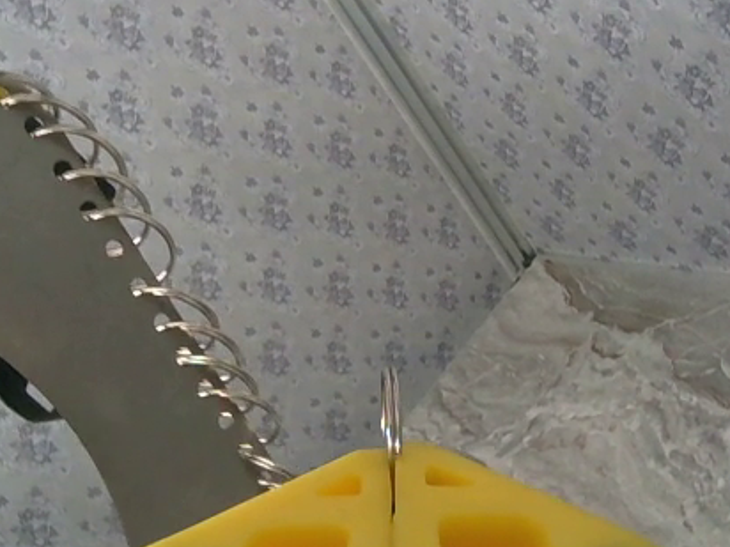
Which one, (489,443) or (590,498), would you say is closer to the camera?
(590,498)

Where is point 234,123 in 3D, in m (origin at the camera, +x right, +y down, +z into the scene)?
(-0.149, -0.173, 0.785)

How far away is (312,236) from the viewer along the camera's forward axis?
851mm

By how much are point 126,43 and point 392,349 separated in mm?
497

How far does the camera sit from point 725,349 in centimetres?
66.3

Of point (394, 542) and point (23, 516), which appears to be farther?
point (23, 516)

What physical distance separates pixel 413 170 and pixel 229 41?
0.292 meters

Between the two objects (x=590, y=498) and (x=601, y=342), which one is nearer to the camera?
(x=590, y=498)

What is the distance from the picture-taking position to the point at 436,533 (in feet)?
0.235

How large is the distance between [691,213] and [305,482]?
73.4 cm

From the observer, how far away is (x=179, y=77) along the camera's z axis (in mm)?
748

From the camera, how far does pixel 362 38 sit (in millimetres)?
845

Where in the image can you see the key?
(390,415)

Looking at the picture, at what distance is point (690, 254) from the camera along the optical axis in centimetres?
76.8

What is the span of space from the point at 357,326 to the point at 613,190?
0.357m

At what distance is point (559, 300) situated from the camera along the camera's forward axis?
86.8 cm

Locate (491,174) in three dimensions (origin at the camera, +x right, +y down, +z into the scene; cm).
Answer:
(17.2, -13.5, 92.9)

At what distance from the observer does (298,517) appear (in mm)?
75
